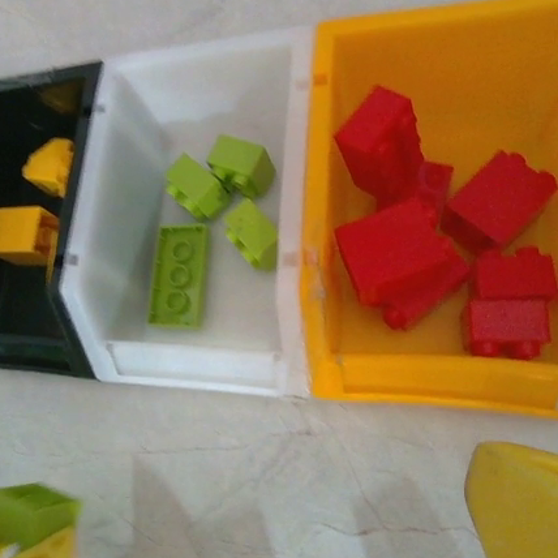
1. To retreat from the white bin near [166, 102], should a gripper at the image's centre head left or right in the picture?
Right
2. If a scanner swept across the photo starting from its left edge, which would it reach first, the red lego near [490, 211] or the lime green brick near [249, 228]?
The lime green brick
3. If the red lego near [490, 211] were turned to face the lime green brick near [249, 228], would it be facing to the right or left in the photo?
Left
